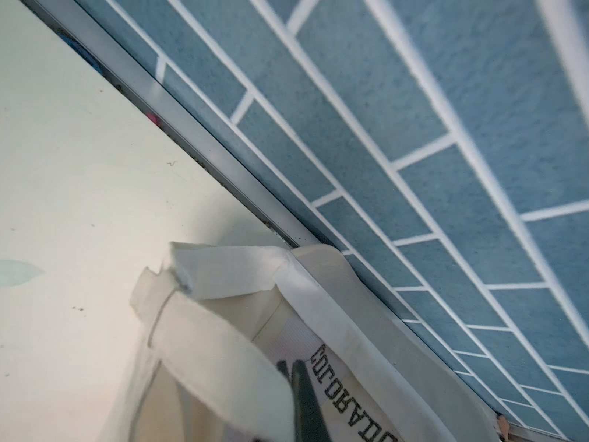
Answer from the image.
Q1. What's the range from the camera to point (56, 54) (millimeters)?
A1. around 148 mm

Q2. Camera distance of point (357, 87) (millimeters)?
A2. around 135 mm

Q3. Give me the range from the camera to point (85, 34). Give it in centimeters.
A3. around 16.3 cm

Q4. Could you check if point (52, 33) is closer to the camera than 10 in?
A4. yes

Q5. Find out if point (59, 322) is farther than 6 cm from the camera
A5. yes

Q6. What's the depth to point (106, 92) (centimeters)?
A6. around 16.0 cm

